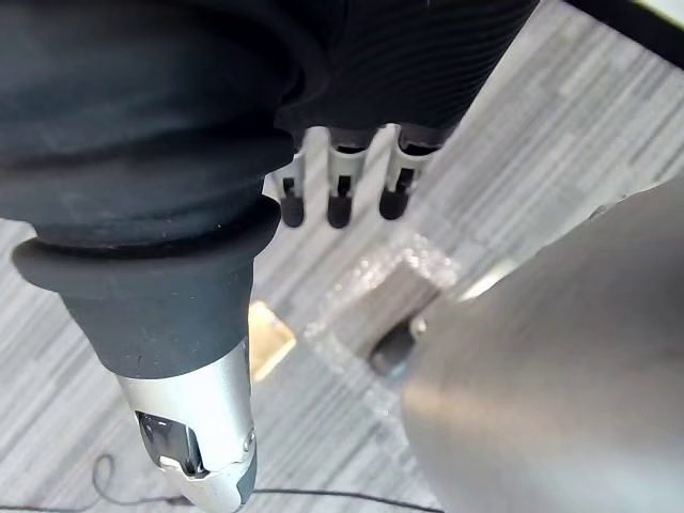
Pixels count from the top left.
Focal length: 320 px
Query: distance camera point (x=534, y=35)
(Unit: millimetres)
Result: 598mm.
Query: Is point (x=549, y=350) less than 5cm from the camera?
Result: No.
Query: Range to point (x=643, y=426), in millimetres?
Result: 80mm.
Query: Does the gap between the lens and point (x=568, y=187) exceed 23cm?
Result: Yes.
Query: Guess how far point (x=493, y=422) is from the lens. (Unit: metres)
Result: 0.131m.
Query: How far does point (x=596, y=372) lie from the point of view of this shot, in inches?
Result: 3.7in.
